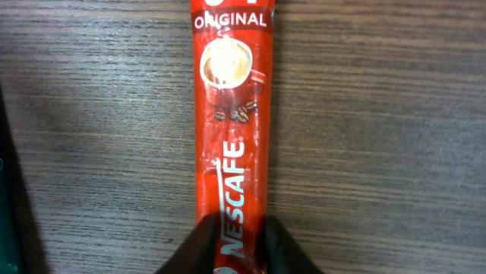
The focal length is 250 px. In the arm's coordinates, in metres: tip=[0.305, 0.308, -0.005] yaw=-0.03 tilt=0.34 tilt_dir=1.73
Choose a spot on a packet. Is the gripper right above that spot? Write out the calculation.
Packet: at (231, 22)
Where the gripper would land: (240, 226)
Gap right in the image ≈ -0.003 m
Gap up in the image ≈ 0.073 m
Image right, in the arm's axes = (cos(yaw), sin(yaw)) = (cos(-0.03), sin(-0.03)) = (1.000, -0.030)
Image up, in the arm's axes = (-sin(yaw), cos(yaw)) = (0.030, 1.000)
Move = gap right × image right + gap up × image up = -0.003 × (1.000, -0.030) + 0.073 × (0.030, 1.000) = (-0.001, 0.073) m
Goal = tip + move = (0.305, 0.308) + (-0.001, 0.073) = (0.304, 0.381) m
Length of the move = √((-0.001)² + 0.073²) = 0.073 m
Lined up (within 0.02 m)? 0.073 ≥ 0.02, so no
